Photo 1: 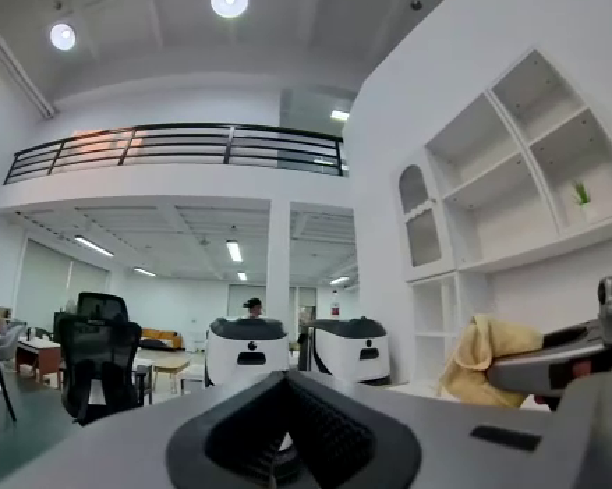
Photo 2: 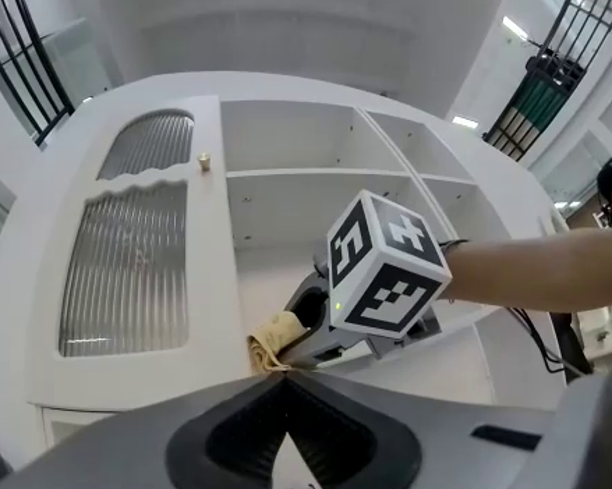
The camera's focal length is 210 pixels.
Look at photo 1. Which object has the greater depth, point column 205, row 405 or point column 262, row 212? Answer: It would be point column 262, row 212.
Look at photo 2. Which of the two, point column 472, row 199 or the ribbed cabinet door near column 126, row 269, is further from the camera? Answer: The more distant is point column 472, row 199.
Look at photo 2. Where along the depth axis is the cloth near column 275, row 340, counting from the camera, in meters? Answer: Roughly 0.21 metres from the viewpoint.
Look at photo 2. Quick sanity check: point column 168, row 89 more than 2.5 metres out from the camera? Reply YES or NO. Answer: NO
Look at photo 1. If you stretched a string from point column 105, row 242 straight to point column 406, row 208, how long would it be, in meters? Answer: Around 5.35 metres.
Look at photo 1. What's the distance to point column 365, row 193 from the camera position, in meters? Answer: Depth: 2.16 metres.
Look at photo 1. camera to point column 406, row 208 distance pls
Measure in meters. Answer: 1.05 metres or so.
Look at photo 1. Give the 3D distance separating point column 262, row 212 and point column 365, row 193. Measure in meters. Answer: Looks like 1.50 metres.
